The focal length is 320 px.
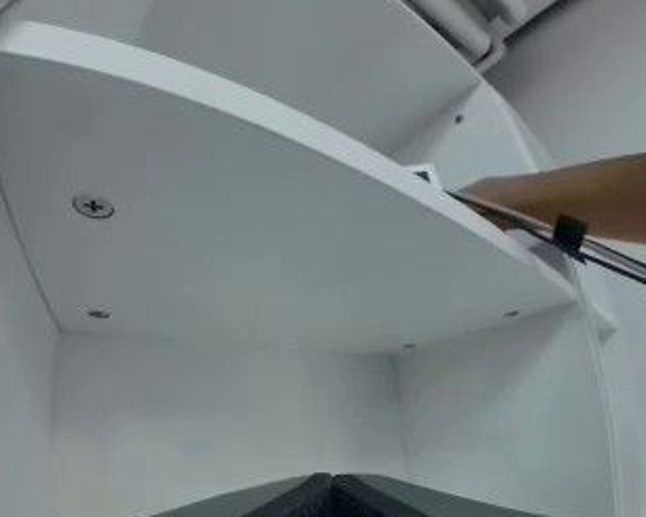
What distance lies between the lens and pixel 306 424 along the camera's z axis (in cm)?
30.7

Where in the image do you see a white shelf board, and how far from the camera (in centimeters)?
(255, 236), 13.4 centimeters

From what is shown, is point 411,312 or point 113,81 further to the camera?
point 411,312

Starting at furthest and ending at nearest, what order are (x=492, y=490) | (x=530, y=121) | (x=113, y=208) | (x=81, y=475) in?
1. (x=530, y=121)
2. (x=492, y=490)
3. (x=81, y=475)
4. (x=113, y=208)

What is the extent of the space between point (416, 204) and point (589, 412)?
0.903 feet

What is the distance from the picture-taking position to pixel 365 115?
0.442m

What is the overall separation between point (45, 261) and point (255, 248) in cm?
10.7

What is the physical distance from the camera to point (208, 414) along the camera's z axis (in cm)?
25.7

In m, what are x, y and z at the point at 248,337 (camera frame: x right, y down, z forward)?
(-0.067, 0.070, 0.276)

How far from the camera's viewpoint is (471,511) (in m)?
0.062

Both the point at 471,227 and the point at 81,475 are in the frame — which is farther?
the point at 81,475

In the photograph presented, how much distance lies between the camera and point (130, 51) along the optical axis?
7.2cm

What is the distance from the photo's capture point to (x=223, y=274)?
0.531 feet

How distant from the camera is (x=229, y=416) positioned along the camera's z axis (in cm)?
26.7

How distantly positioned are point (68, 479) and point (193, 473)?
10.4cm

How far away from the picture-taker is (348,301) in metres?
0.214

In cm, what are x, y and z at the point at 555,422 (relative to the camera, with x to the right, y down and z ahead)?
(22.6, 14.8, 24.0)

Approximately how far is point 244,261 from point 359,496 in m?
0.112
